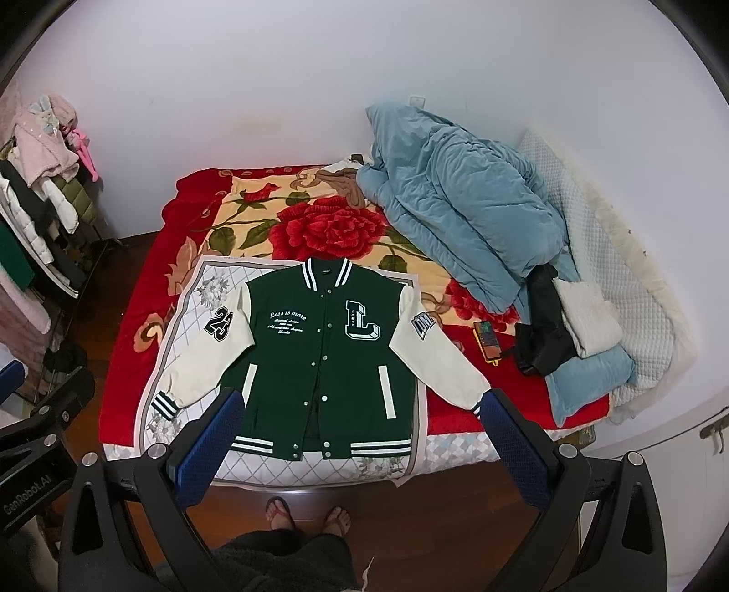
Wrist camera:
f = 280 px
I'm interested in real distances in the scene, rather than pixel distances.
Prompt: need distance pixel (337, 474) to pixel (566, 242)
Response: About 51.8 inches.

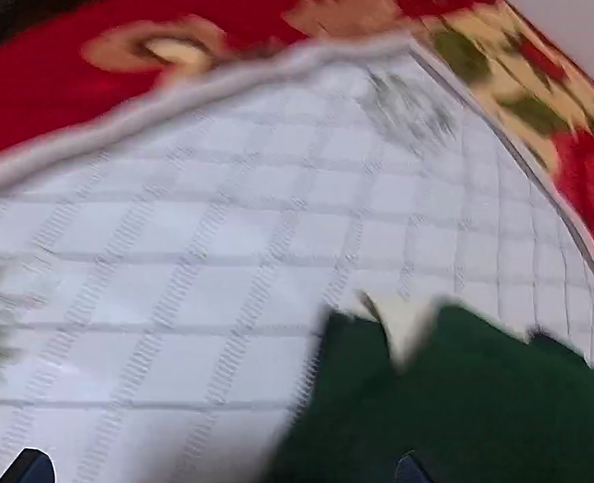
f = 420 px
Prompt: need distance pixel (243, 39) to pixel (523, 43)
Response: About 29.2 inches.

